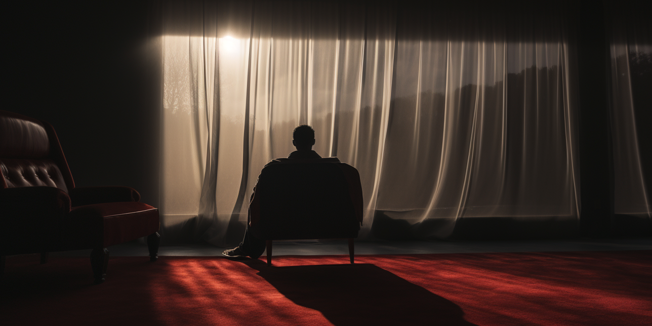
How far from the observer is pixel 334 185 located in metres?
2.53

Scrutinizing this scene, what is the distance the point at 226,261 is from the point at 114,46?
7.57 ft

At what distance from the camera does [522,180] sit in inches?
166

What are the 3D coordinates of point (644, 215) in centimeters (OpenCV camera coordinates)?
(316, 52, 433)

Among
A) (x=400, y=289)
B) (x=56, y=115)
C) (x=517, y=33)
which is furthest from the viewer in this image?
(x=517, y=33)

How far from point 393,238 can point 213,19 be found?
263cm

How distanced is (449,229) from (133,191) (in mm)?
2822

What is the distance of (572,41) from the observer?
4.34 meters

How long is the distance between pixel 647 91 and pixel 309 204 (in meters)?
4.00

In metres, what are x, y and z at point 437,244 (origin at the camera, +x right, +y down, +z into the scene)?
(0.97, 0.71, 3.74)

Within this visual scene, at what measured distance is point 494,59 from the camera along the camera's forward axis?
4243 millimetres

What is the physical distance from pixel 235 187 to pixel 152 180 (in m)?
0.74

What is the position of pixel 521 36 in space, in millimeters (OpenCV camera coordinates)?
(1964, -1274, 4280)

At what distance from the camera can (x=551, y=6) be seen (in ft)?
14.2

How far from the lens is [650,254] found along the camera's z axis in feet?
10.2

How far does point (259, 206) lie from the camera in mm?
2503

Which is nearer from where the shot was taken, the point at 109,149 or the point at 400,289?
the point at 400,289

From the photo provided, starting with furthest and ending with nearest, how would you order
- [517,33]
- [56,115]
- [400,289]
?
1. [517,33]
2. [56,115]
3. [400,289]

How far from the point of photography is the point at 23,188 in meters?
2.00

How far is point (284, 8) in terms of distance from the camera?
12.9 ft

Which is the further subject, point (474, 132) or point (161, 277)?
point (474, 132)

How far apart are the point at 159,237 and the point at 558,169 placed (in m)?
3.73
